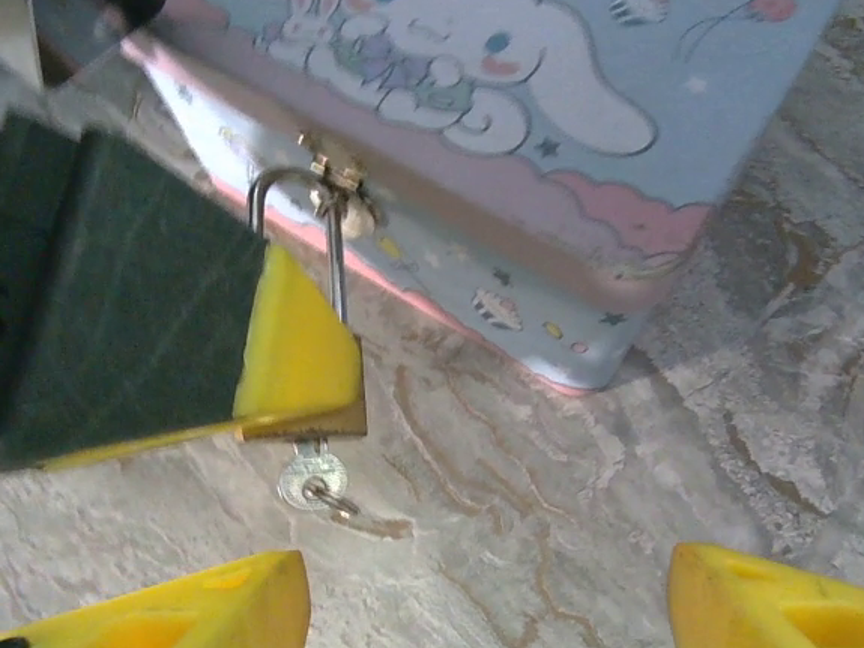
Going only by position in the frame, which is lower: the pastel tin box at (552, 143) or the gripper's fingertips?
The gripper's fingertips
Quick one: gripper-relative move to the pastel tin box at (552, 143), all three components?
Right by 1.4 cm, up by 5.8 cm, forward by 6.8 cm
